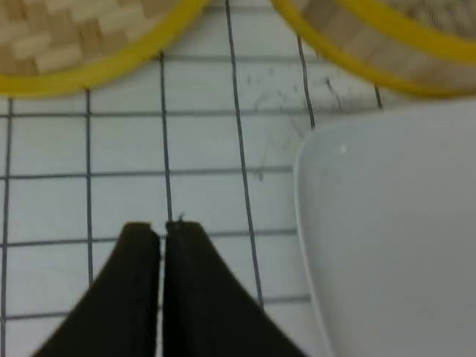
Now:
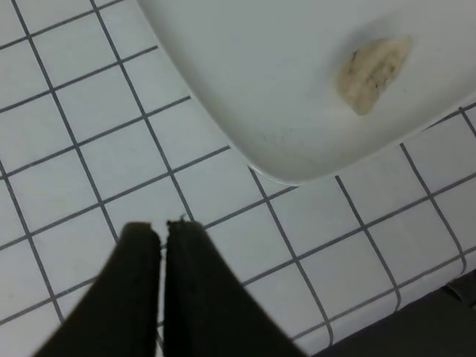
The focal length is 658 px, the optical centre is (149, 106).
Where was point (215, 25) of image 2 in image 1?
[374, 306]
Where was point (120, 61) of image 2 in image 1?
hidden
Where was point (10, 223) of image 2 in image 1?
out of view
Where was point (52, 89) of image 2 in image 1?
hidden
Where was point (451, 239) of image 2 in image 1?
out of view
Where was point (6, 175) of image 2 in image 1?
out of view
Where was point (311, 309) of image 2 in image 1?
out of view
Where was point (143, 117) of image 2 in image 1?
out of view
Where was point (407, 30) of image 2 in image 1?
out of view
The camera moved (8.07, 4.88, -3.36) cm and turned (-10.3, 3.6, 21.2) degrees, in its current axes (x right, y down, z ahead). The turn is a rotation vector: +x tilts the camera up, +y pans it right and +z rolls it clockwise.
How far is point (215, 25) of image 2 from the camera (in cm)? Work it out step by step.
In image 1: (374, 306)
Lens distortion: small
Corrected for the turn = (374, 306) rotated by (10.3, -3.6, -21.2) degrees = (357, 100)
Disparity in x = 357 − 215 = 142 px
Pixels from centre = 357 − 149 = 208 px
Depth = (focal length × move right − pixels from centre × move ahead) / disparity = (658 × 8.07 − 208 × (-3.36)) / 142 = (5310.06 − (-698.88)) / 142 = 6008.94 / 142 = 42.3 cm
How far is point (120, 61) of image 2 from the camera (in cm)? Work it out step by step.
In image 1: hidden, so can't triangulate
Depth ≈ 42.2 cm
